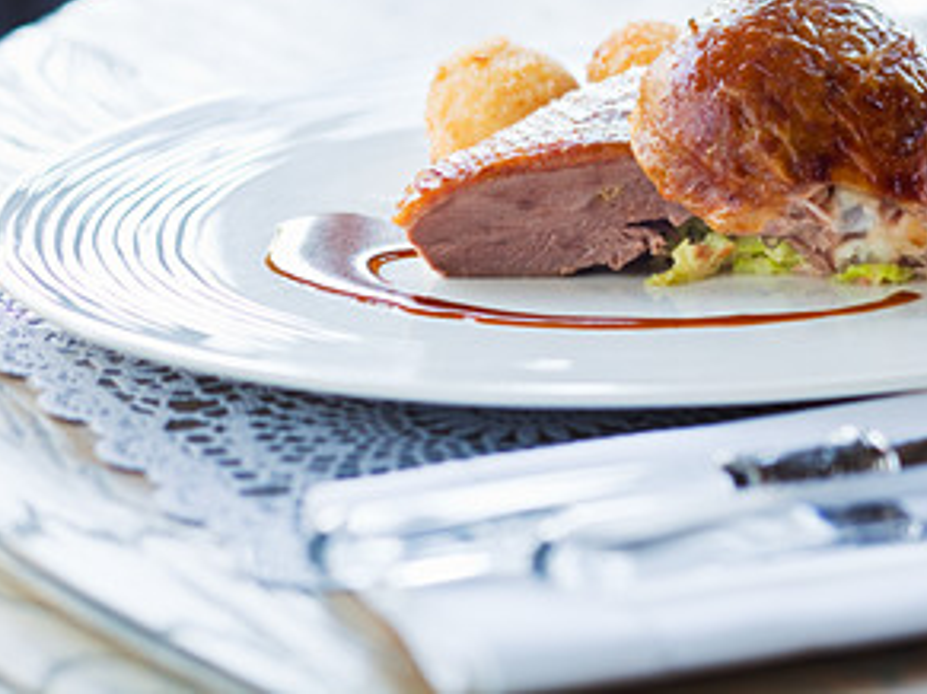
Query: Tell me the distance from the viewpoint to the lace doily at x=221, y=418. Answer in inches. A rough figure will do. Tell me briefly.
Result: The distance from the camera to the lace doily at x=221, y=418 is 26 in.
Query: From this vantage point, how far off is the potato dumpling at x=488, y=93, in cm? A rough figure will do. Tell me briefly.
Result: Relative to the camera, the potato dumpling at x=488, y=93 sits at a depth of 78 cm.
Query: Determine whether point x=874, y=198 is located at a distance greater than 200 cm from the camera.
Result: nope
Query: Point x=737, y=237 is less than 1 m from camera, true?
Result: yep
